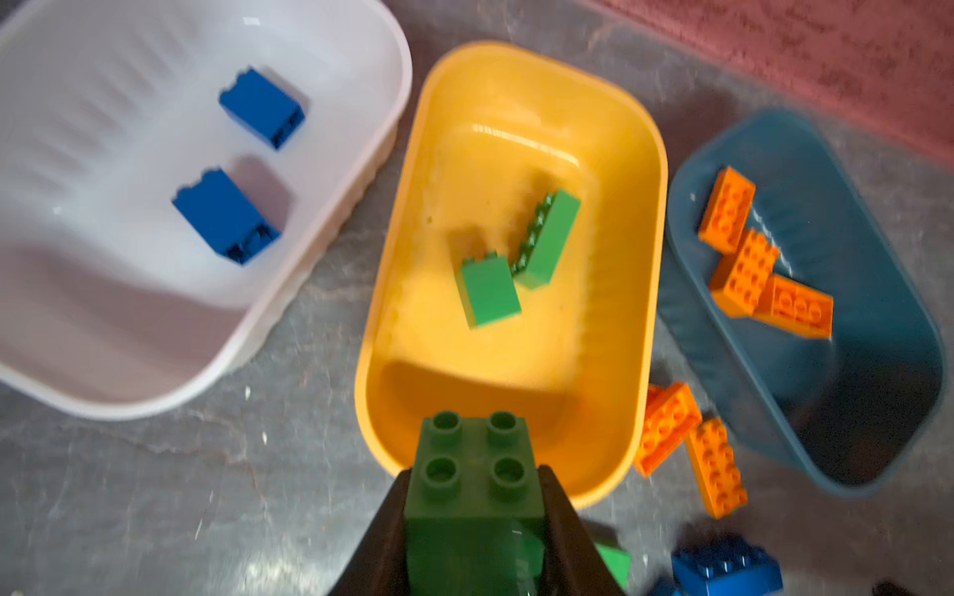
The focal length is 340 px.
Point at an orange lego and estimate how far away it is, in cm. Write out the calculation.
Position in the image: (793, 307)
Endpoints: (789, 331), (807, 286)
Apparent size = sqrt((807 - 789)**2 + (331 - 286)**2) = 48 px
True size ~ 3.9 cm
Depth = focal length * true size / apparent size = 340 * 3.9 / 48 = 27.6 cm
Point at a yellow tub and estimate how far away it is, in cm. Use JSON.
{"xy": [524, 129], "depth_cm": 25.9}
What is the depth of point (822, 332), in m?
0.282
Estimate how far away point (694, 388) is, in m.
0.280
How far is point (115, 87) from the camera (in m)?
0.201
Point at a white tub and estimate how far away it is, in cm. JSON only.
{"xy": [130, 315], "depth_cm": 20.5}
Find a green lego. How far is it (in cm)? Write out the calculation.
Position in the image: (475, 516)
Endpoints: (405, 503), (543, 503)
Apparent size = 543 - 405 = 138 px
True size ~ 2.9 cm
Depth = focal length * true size / apparent size = 340 * 2.9 / 138 = 7.1 cm
